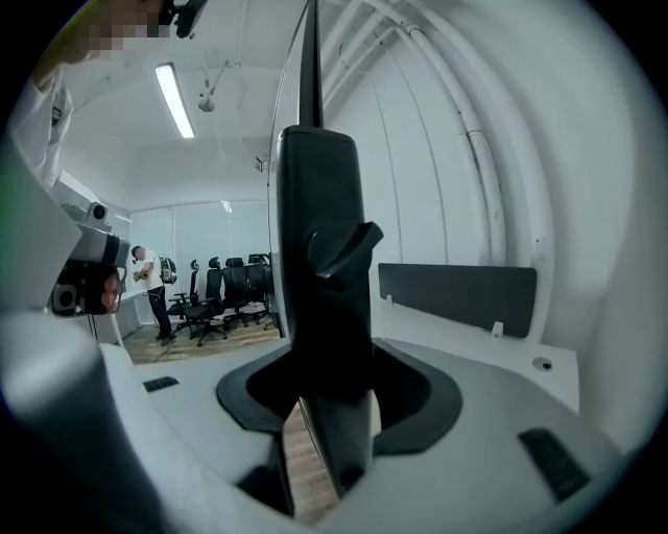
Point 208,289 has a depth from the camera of 2.12 m.
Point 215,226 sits 2.63 m from the camera.
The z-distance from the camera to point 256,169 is 2.85 m.
